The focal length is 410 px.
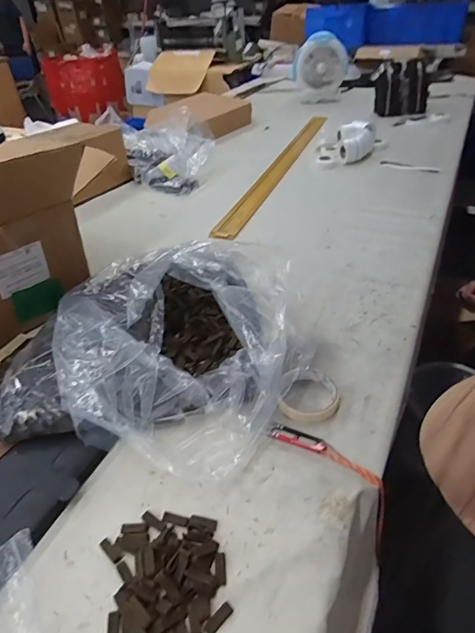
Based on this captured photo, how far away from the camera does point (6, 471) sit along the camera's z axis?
0.48 m

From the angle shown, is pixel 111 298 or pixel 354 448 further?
pixel 111 298

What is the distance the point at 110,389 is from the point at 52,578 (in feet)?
0.68

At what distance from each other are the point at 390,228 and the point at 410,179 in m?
0.38

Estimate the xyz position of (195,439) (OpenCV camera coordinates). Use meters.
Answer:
(-0.053, 0.155, 0.514)

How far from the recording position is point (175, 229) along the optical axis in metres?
1.01

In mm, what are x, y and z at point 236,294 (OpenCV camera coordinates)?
(-2, -36, 674)

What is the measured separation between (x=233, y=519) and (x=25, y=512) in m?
0.22

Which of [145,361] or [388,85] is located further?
[388,85]

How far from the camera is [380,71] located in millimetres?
1618

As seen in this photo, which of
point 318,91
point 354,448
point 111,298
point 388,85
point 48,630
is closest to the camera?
point 48,630

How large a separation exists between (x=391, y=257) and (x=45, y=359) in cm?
69.6

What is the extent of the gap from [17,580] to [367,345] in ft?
1.73

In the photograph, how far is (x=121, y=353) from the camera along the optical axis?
55.0cm

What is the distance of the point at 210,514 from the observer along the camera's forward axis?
447mm

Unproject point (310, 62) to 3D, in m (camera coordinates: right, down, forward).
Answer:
(0.334, -1.158, 1.856)

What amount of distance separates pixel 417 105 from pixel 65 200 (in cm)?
158.0

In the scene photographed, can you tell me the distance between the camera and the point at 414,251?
882 millimetres

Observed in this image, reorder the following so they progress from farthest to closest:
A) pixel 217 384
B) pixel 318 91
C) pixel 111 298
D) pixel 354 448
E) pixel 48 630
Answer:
pixel 318 91, pixel 111 298, pixel 217 384, pixel 354 448, pixel 48 630

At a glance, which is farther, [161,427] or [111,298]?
[111,298]

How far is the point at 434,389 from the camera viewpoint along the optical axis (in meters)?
1.21

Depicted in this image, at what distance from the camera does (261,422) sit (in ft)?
1.79

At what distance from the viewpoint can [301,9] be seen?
2278 mm
